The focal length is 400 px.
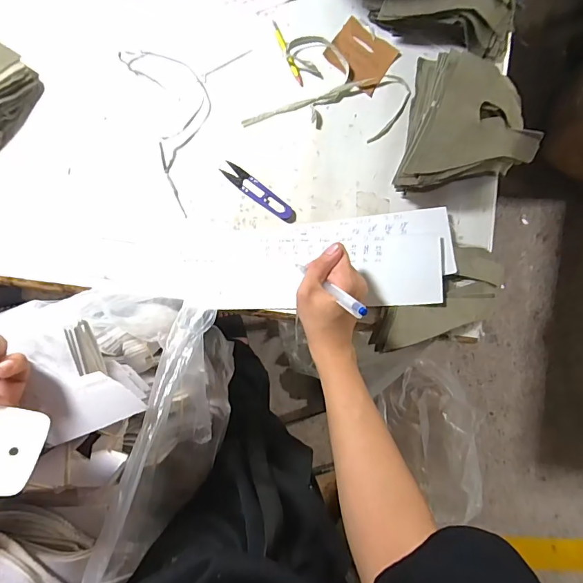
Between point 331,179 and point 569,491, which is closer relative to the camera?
point 331,179

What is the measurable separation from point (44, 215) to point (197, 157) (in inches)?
7.43

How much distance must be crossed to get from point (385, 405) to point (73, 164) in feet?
3.818

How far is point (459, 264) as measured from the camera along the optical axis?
0.541 meters

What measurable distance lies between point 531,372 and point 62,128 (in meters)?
1.646

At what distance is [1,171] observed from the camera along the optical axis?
455mm

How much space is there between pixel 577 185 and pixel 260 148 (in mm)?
1485

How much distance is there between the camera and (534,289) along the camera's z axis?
1562 mm

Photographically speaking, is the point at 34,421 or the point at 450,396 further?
the point at 450,396

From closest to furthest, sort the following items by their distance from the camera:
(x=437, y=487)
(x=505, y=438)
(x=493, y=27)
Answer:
(x=493, y=27)
(x=437, y=487)
(x=505, y=438)

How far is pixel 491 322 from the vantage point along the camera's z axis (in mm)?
1491

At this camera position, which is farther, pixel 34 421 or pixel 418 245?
pixel 418 245

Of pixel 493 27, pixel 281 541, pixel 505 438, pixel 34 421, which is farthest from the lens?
pixel 505 438

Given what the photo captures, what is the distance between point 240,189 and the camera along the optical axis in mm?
502

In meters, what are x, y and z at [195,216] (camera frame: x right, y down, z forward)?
(-0.117, -0.091, 0.489)

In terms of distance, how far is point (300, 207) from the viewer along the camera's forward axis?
0.516 meters

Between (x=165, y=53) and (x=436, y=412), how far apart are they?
1251mm

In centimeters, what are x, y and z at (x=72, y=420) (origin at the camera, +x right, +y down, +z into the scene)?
(-17.0, 10.0, 31.2)

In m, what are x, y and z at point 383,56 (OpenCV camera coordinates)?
(0.125, -0.318, 0.547)

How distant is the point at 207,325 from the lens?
15.03 inches

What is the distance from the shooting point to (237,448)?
1.597ft

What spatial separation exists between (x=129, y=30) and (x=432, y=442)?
4.464 feet

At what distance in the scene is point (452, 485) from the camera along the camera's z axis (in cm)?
132.0
